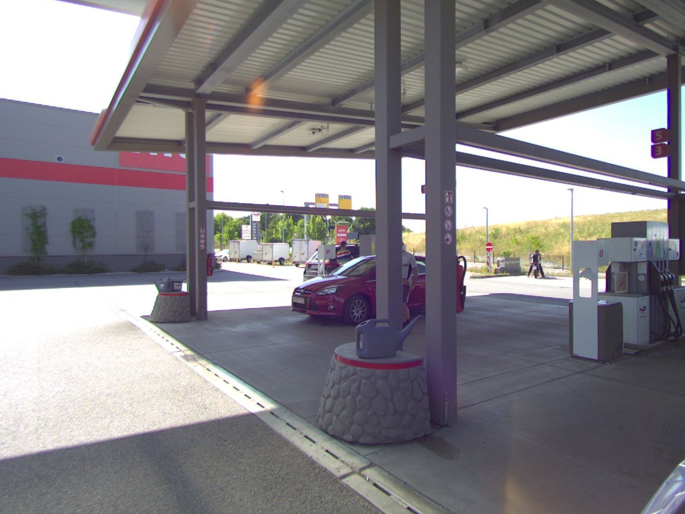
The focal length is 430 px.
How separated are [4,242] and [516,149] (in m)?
27.4

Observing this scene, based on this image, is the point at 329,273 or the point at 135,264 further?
the point at 135,264

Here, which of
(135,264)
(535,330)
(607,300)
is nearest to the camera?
(607,300)

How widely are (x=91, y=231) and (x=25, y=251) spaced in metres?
3.29

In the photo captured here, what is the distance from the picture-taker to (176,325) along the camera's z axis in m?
8.72

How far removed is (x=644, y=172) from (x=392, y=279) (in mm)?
4456

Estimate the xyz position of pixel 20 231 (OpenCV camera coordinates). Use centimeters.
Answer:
(-1753, -131, 2367)

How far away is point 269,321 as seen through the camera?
925cm

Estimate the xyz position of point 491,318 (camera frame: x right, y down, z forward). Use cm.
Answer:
(350, 137, 1002)

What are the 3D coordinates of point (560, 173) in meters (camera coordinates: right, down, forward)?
(3.11, -1.14, 6.08)

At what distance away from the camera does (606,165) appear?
541 cm

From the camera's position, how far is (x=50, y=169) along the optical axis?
2437 cm

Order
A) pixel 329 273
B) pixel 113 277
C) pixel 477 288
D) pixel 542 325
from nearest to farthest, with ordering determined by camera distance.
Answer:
pixel 542 325 < pixel 329 273 < pixel 477 288 < pixel 113 277

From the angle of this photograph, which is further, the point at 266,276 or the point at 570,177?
the point at 266,276

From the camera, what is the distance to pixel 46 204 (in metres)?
24.3

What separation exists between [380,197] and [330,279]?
501 centimetres

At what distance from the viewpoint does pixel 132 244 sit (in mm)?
26798

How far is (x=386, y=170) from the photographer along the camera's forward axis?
4.21m

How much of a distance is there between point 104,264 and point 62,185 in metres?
4.84

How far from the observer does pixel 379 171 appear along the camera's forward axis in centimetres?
429

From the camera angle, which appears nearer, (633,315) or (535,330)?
(633,315)

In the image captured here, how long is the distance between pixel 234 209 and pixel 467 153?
709 centimetres

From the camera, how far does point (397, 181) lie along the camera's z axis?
13.9ft
